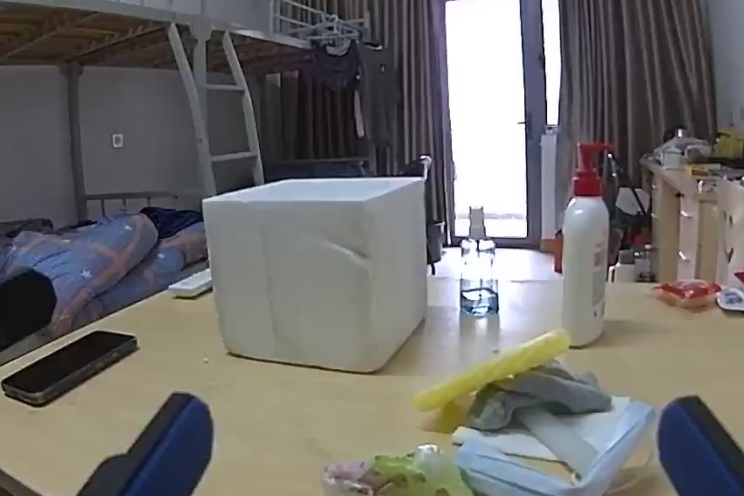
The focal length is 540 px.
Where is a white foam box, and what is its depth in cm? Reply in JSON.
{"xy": [319, 266], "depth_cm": 45.7}
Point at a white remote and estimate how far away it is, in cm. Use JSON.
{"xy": [193, 285], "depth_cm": 70.8}
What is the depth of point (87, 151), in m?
2.447
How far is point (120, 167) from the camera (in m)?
2.704
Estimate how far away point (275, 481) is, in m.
0.313
